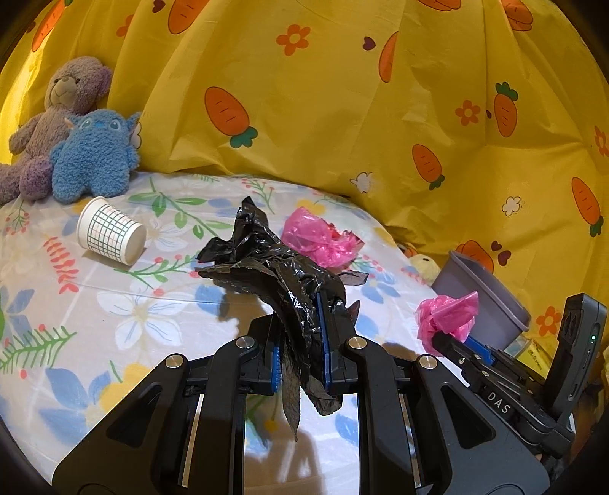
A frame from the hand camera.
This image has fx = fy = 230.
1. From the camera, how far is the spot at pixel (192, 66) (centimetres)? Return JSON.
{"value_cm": 27.7}
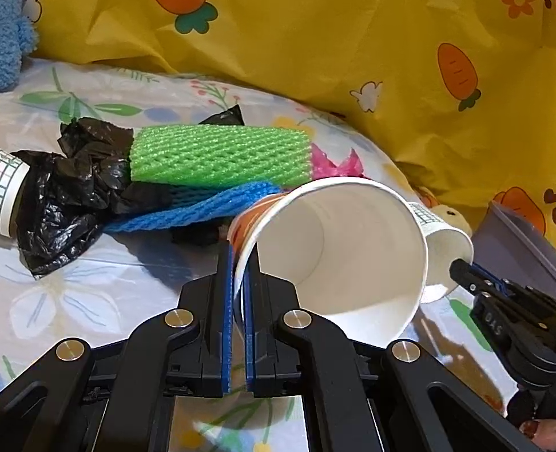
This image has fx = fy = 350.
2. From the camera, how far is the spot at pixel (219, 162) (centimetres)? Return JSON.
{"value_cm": 21.0}
